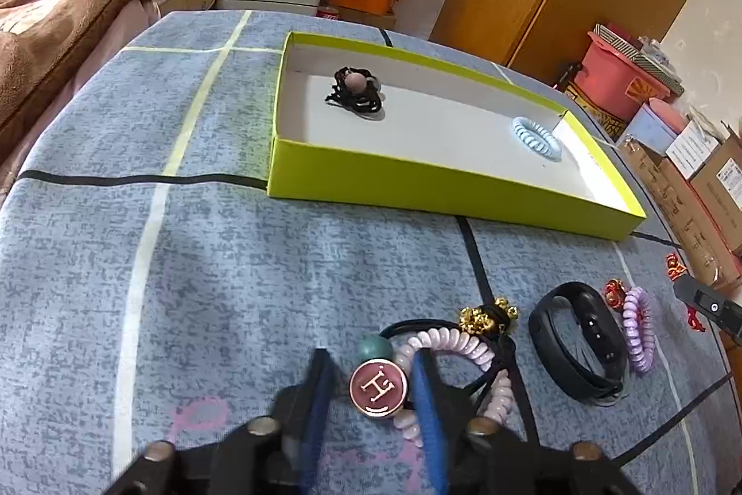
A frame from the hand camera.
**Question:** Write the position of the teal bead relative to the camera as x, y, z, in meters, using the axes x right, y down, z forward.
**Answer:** (0.000, 0.030, 0.127)

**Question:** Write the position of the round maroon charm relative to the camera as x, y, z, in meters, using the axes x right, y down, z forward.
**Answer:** (0.002, 0.040, 0.116)

